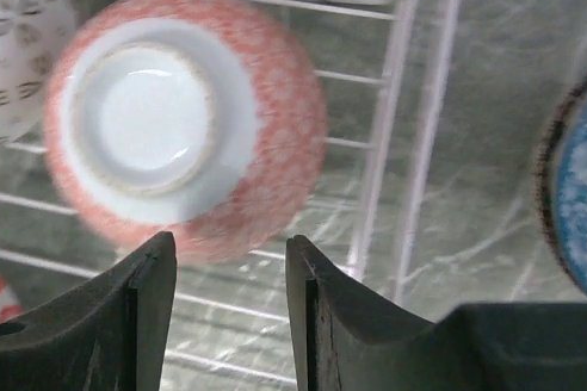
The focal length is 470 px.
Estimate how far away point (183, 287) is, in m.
0.255
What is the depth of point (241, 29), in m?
0.153
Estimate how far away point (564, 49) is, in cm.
22.3
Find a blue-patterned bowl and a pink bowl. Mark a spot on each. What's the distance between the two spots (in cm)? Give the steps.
Blue-patterned bowl: at (568, 148), depth ≈ 15.8 cm
Pink bowl: at (216, 225), depth ≈ 16.0 cm
Gap in the image plane ≈ 12.3 cm
Depth gap = 16.0 - 15.8 = 0.2 cm
Total distance = √(gap in the image plane² + depth gap²) = √(12.3² + 0.2²) = 12.3 cm
